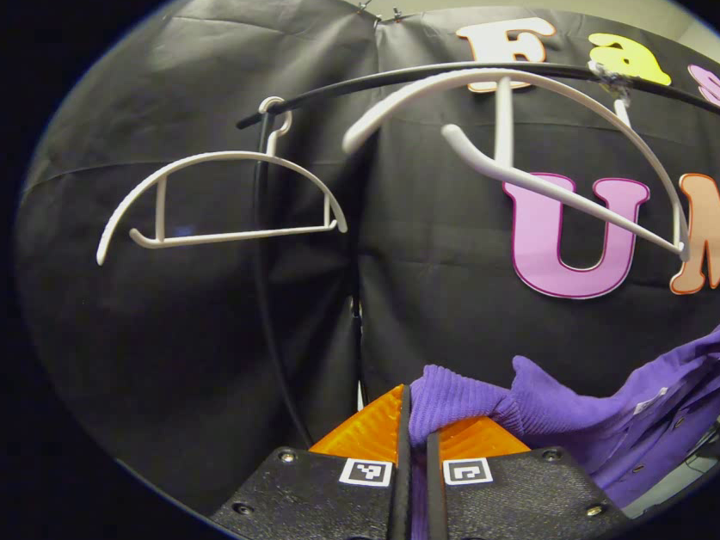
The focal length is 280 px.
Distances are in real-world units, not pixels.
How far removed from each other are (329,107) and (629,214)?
653mm

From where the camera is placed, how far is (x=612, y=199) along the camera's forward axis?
1.097 feet

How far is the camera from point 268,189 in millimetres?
425

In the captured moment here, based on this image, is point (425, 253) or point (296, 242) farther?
point (425, 253)

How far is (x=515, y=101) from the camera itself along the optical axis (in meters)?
0.41

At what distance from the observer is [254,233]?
0.27 metres

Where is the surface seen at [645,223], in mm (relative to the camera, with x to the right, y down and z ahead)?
(526, -99, 297)

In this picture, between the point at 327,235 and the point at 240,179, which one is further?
the point at 327,235

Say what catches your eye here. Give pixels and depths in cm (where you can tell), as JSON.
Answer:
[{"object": "purple ribbed garment", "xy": [608, 408]}, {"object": "black rail", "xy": [402, 77], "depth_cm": 19.3}]

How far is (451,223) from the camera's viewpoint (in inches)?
21.72

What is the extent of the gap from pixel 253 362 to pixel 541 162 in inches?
28.05

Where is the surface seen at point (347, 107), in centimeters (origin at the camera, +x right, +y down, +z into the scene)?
(-5.0, -40.9, 51.8)

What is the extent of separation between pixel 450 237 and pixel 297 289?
1.108 feet

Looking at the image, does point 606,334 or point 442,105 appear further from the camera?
point 442,105

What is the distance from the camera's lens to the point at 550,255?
45.9cm

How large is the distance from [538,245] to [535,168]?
184mm

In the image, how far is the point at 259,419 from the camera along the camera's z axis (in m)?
0.47

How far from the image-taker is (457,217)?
54.4cm
